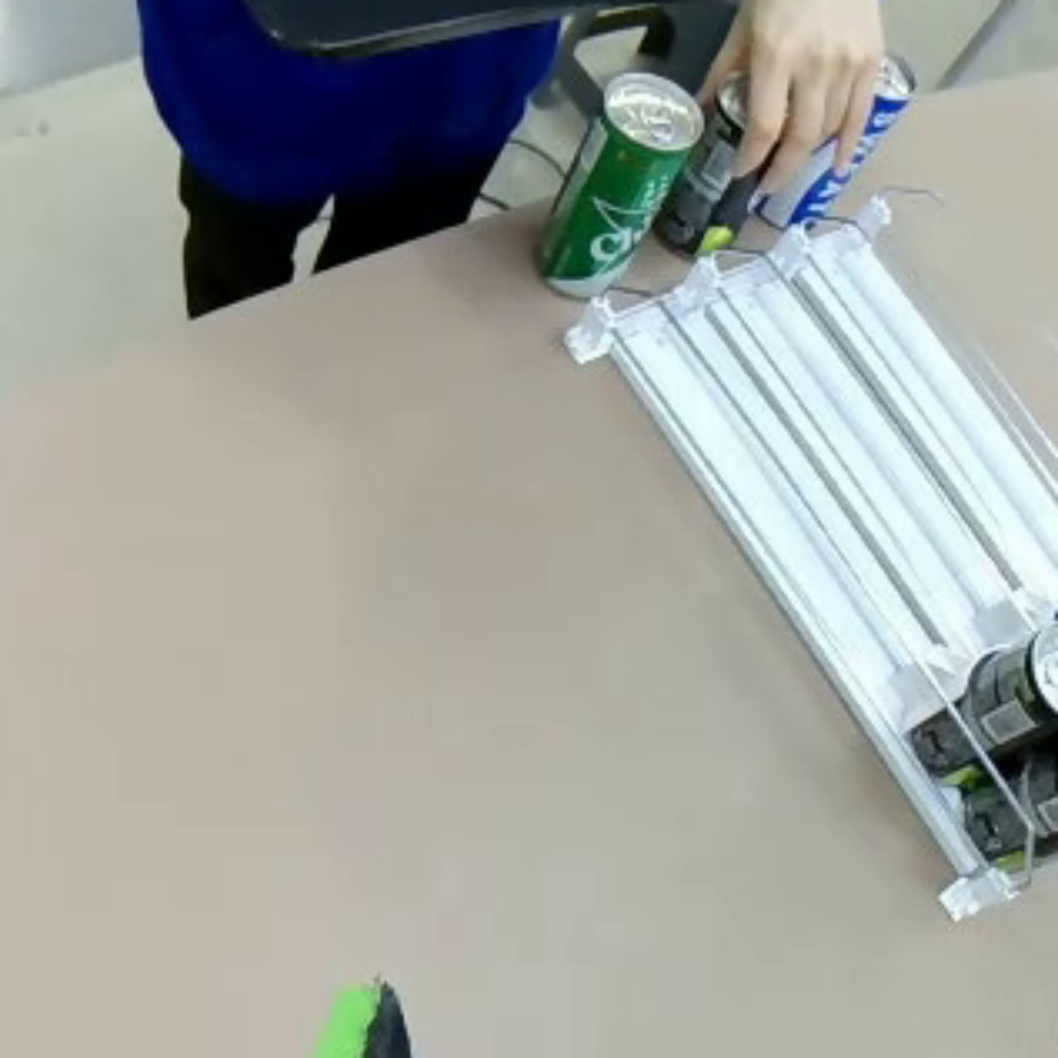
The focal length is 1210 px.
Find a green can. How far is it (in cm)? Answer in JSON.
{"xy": [645, 128], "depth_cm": 55.1}
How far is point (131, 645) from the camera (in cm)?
51.3
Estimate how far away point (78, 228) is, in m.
1.527
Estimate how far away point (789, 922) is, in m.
0.583
